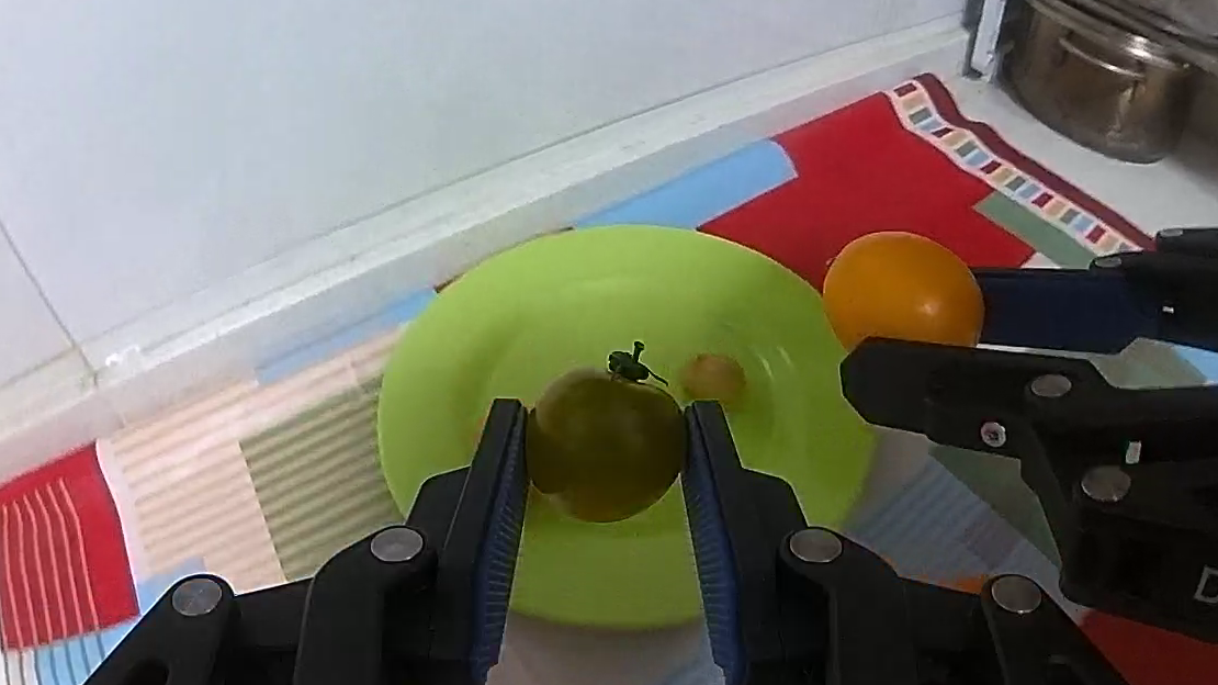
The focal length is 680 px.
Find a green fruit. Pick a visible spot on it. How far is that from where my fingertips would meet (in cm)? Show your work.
Where the fingertips would meet: pixel (603, 423), depth ≈ 13.1 cm
Green fruit: pixel (602, 436), depth ≈ 10.5 cm
Ahead = object depth − fingertip depth = 10.5 − 13.1 = -2.6 cm
Right of the fingertips ≈ 0.0 cm
Down from the fingertips ≈ -0.5 cm
Total distance = √(ahead² + right² + down²) = √((-2.6)² + 0.0² + (-0.5)²) = 2.6 cm
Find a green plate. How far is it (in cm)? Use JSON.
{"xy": [554, 302], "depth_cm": 34.0}
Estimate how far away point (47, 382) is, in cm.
24.6
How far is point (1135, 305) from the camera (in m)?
0.107
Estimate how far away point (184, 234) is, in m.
0.265
